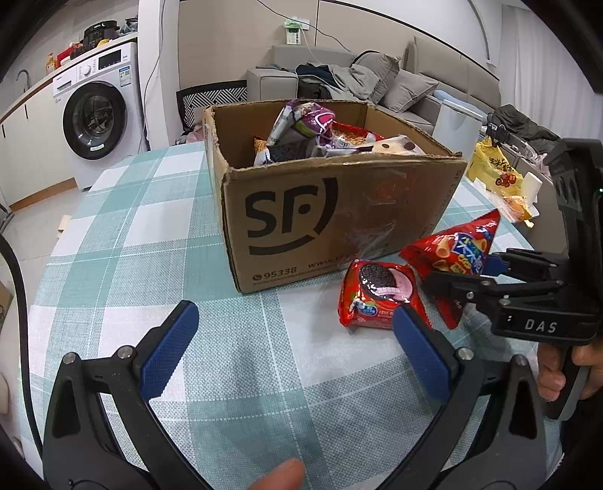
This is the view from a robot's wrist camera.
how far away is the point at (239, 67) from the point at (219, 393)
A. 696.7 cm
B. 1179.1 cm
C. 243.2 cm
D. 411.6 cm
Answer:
C.
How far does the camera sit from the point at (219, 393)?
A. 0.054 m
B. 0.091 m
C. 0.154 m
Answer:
C.
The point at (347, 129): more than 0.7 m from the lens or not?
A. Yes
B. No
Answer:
B.
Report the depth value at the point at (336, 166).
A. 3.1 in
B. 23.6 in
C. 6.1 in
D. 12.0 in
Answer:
C.
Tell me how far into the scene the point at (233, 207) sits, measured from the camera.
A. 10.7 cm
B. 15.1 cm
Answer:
B.
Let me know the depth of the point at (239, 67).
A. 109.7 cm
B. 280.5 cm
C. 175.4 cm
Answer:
C.
